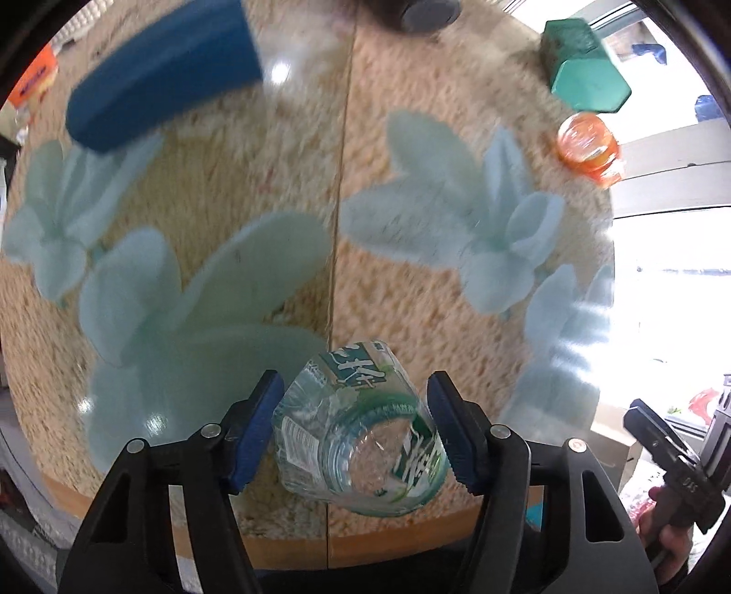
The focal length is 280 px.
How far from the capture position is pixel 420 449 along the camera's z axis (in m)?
0.099

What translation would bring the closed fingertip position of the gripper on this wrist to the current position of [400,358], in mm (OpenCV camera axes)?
(25, -2, 33)

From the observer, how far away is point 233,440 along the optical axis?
7.0 cm

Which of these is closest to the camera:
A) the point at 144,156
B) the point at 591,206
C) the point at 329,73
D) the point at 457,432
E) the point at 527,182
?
the point at 457,432

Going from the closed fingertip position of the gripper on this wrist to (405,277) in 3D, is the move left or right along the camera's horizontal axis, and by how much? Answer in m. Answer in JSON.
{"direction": "right", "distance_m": 0.027}

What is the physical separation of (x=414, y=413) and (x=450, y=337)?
0.079m

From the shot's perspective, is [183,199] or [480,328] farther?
[480,328]

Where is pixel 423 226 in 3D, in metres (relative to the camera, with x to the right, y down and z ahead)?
(0.038, -0.046, 0.160)

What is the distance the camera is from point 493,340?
0.179 m

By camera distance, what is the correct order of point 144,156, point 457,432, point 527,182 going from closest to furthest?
point 457,432 < point 144,156 < point 527,182

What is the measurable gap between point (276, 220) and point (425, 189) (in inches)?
3.57

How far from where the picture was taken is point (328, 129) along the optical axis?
0.142 m

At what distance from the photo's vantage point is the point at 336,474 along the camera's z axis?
94mm

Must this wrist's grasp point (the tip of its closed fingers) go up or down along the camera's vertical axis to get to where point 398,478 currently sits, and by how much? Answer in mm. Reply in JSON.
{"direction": "down", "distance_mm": 34}

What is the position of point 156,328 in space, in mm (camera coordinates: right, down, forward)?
(-115, 14, 129)

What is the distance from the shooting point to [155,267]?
0.126 metres

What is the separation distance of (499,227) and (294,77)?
0.566 feet

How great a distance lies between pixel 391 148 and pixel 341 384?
137 millimetres

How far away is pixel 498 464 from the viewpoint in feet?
0.198

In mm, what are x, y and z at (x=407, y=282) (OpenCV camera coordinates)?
(28, -12, 161)

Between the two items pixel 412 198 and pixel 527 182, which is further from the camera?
pixel 527 182

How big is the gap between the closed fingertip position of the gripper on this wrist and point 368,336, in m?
0.032

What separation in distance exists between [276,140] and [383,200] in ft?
0.237

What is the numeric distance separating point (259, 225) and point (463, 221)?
0.123 meters

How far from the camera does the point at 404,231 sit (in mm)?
158

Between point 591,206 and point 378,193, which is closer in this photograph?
point 378,193

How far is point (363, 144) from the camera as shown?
0.148m
